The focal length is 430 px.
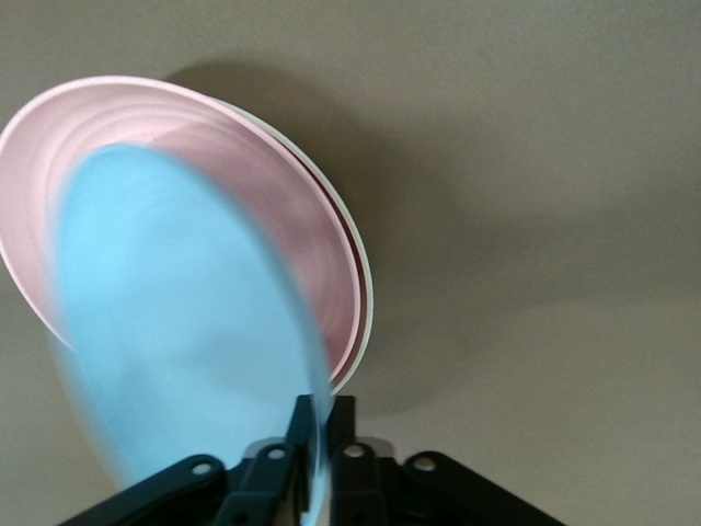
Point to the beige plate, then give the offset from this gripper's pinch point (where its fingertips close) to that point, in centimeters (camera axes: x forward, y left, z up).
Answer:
(366,297), offset (5.6, -1.8, 4.3)

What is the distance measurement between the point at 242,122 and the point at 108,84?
0.059m

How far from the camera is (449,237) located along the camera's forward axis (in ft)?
0.725

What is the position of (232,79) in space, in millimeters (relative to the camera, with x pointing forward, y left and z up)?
(208, 59, 91)

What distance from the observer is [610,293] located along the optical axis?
21.5cm

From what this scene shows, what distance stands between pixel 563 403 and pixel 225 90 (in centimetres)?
25.6

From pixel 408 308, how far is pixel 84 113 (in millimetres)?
190

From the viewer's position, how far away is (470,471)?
106 mm

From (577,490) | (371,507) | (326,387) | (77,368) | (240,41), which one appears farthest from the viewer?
(577,490)

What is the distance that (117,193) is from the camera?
180 mm

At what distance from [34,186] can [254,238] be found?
0.138m

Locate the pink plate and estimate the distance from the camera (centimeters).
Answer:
(219,152), 20.7 centimeters

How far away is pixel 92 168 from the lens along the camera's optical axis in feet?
0.578

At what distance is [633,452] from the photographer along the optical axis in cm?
24.8

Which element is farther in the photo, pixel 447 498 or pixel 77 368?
pixel 77 368

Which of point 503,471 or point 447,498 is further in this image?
point 503,471

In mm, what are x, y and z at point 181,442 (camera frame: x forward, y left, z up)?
(213, 87, -90)

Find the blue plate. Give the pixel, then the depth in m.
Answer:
(175, 351), 0.206 m

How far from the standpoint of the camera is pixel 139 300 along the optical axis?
0.203m

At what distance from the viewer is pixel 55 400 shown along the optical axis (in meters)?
0.342
